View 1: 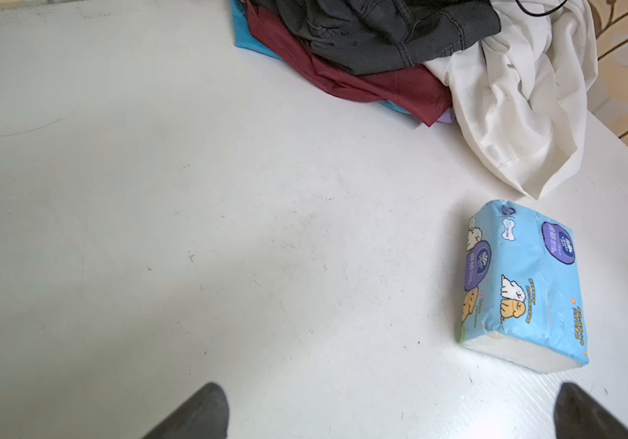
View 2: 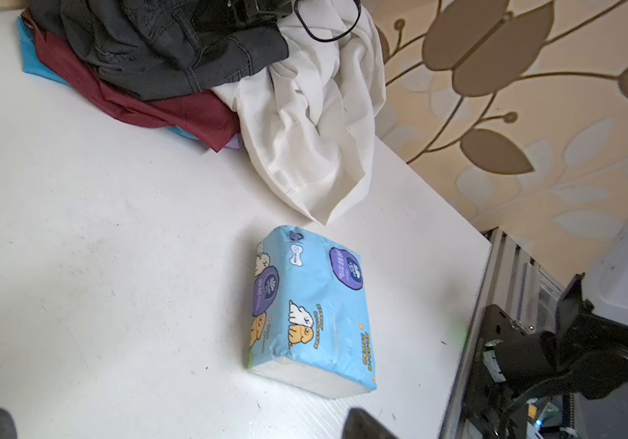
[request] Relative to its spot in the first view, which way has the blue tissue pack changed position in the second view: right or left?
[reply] left
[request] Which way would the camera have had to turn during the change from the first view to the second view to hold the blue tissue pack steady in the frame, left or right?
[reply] left
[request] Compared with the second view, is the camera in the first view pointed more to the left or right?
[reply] left
